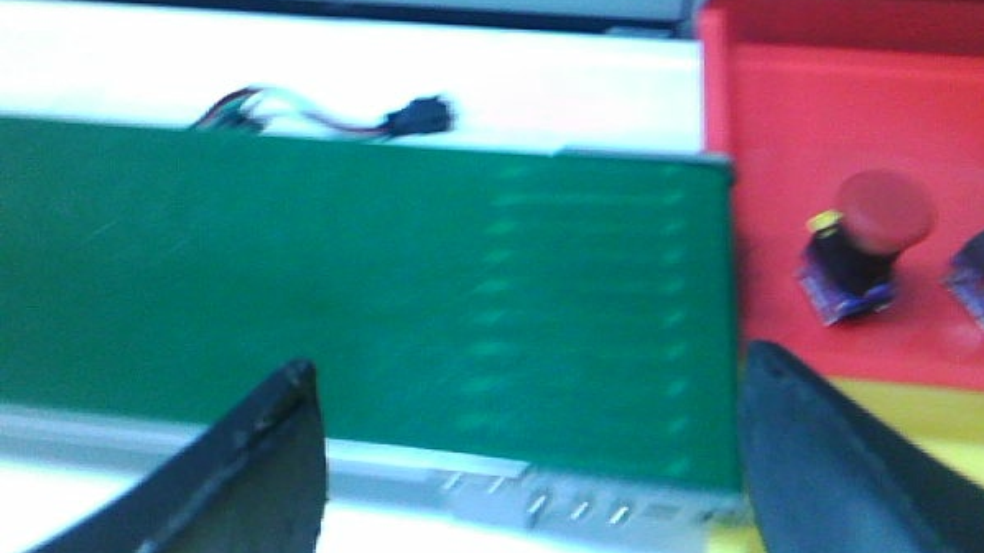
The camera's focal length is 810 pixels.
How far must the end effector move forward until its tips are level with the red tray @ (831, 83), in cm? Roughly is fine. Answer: 38 cm
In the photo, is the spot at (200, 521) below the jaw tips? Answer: yes
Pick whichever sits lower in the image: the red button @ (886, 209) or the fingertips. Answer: the fingertips
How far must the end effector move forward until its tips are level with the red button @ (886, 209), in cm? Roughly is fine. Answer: 21 cm
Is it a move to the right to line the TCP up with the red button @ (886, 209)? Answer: yes
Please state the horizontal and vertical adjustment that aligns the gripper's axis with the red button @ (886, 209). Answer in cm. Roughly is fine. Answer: right: 14 cm, down: 5 cm
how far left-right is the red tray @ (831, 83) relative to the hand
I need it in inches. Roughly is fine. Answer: right: 7 in
